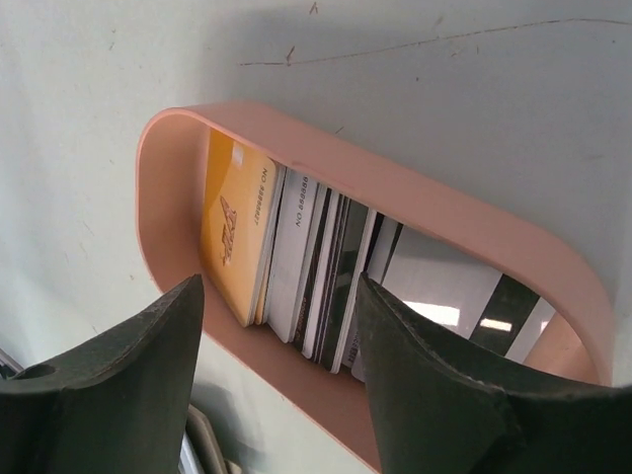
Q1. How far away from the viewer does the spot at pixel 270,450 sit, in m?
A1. 0.283

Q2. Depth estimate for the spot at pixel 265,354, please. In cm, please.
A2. 19.3

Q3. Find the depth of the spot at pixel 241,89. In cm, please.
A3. 19.8

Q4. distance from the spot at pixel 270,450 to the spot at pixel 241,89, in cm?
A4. 22.4

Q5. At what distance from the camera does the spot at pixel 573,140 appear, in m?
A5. 0.134

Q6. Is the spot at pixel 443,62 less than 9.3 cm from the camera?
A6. no

